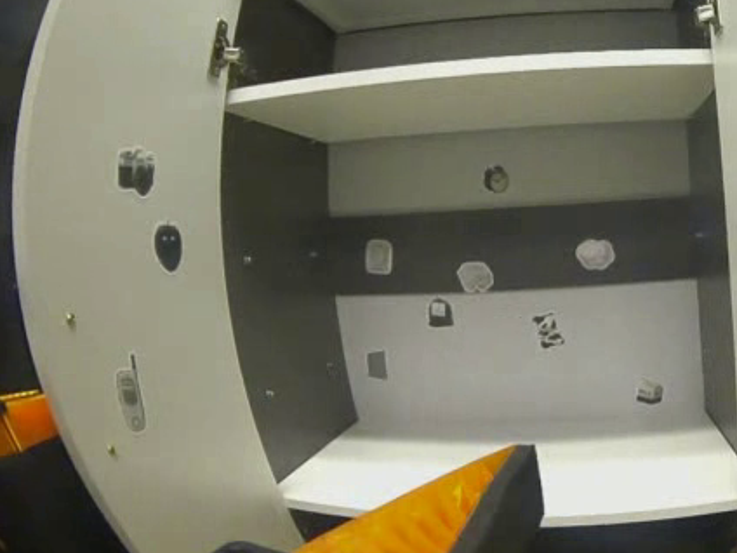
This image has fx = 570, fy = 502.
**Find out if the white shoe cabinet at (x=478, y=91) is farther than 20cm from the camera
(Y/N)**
Y

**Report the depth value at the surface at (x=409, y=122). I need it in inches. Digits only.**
13.9

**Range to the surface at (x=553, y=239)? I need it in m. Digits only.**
0.380

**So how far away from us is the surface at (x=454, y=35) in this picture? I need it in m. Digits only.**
0.383

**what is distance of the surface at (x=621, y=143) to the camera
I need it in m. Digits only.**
0.347

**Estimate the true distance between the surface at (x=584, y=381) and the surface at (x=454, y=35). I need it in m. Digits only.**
0.311

